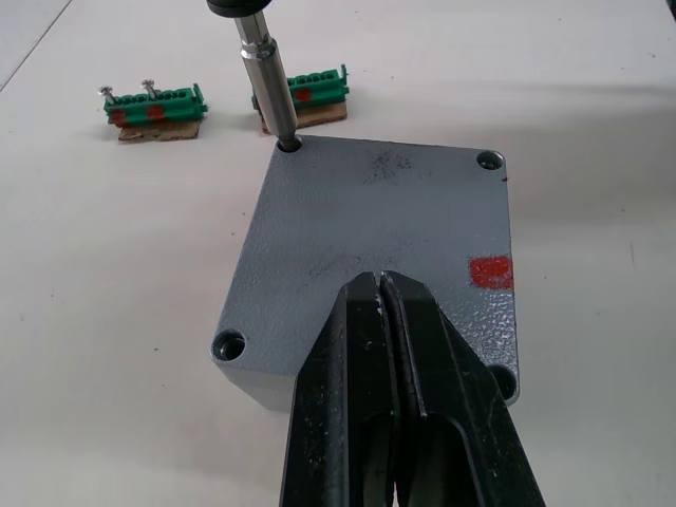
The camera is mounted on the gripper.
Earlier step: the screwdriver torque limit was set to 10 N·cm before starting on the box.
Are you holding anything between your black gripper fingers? No, your black fingers look closed together with nothing visible between them.
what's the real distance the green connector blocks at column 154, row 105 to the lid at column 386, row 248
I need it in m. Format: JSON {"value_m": 0.154}
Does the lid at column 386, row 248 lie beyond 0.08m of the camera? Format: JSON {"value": true}
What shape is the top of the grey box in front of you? It is roughly square with rounded corners.
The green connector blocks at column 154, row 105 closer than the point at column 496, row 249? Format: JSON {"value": false}
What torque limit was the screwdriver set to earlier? 10 N·cm
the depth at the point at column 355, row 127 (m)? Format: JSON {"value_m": 0.209}
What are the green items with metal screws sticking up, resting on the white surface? Green terminal connector blocks
